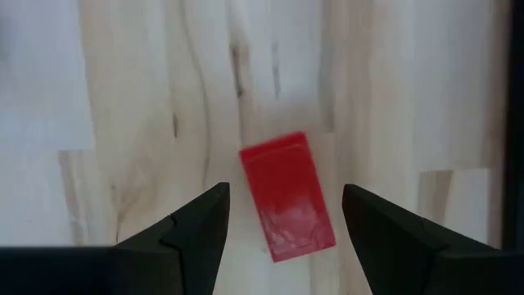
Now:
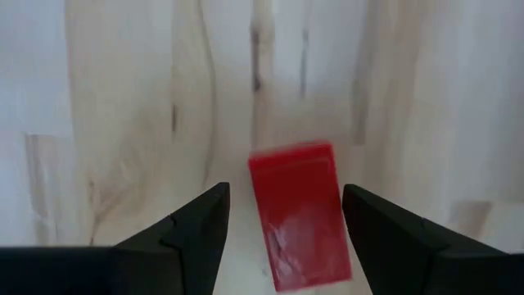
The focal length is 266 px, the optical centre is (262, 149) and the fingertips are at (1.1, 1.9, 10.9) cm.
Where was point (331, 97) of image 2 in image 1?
[303, 96]
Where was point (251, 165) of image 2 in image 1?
[241, 156]
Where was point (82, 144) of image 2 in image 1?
[103, 155]
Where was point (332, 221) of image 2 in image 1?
[312, 195]
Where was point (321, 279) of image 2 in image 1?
[308, 245]
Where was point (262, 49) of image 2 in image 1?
[241, 61]
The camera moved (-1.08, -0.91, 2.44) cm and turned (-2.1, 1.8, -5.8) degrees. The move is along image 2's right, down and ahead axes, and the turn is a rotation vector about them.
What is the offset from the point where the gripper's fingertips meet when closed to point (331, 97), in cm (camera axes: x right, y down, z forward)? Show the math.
Match in image 1: (303, 96)
Lens distortion: small
With the camera's turn undone = (303, 96) rotated by (2.1, -1.8, 5.8) degrees = (300, 90)
Shift in x = 300 - 331 = -31 px
Pixels from centre = 300 - 262 = 38 px
Depth = (focal length * move right - pixels from centre * move ahead) / shift = (266 * (-1.08) - 38 * 2.44) / (-31) = (-287.28 - 92.72) / (-31) = -380 / (-31) = 12.3 cm
Right of the camera = (x - centre x) * depth / focal length = (331 - 262) * 12.3 / 266 = 3.2 cm
Down from the camera = (y - centre y) * depth / focal length = (97 - 149) * 12.3 / 266 = -2.4 cm
From the fingertips = (right, down, depth) - fingertips = (3.2, -2.4, 12.3) - (1.1, 1.9, 10.9) = (2.1, -4.3, 1.4) cm
Between the fingers? no
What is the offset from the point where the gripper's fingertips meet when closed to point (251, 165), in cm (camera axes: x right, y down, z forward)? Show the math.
Match in image 1: (241, 156)
Lens distortion: small
With the camera's turn undone = (241, 156) rotated by (2.1, -1.8, 5.8) degrees = (232, 144)
Shift in y = 144 - 165 = -21 px
Pixels from centre = 144 - 149 = -5 px
Depth = (focal length * move down - pixels from centre * move ahead) / shift = (266 * (-0.91) - (-5) * 2.44) / (-21) = (-242.06 - (-12.2)) / (-21) = -229.86 / (-21) = 10.9 cm
Right of the camera = (x - centre x) * depth / focal length = (251 - 262) * 10.9 / 266 = -0.5 cm
Down from the camera = (y - centre y) * depth / focal length = (165 - 149) * 10.9 / 266 = 0.7 cm
From the fingertips = (right, down, depth) - fingertips = (-0.5, 0.7, 10.9) - (1.1, 1.9, 10.9) = (-1.6, -1.2, 0.0) cm
Between the fingers? maybe
